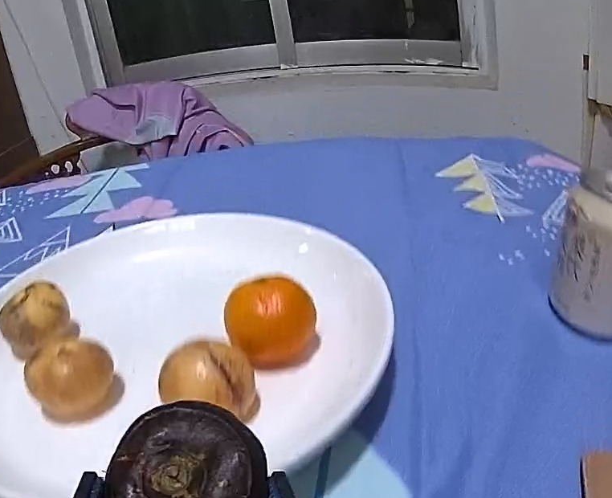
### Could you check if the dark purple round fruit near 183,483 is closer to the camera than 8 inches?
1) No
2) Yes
2) Yes

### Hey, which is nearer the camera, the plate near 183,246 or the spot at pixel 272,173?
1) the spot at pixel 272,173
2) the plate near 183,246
2) the plate near 183,246

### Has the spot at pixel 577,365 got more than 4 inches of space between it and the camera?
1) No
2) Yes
2) Yes

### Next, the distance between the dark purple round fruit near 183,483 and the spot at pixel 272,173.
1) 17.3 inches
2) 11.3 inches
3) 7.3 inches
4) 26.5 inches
1) 17.3 inches

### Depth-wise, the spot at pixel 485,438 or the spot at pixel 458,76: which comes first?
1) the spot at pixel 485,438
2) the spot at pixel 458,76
1) the spot at pixel 485,438

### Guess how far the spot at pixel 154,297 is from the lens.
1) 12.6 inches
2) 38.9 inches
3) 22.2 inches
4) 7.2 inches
1) 12.6 inches

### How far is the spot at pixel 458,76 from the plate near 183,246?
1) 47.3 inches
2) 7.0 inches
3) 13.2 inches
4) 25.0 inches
1) 47.3 inches

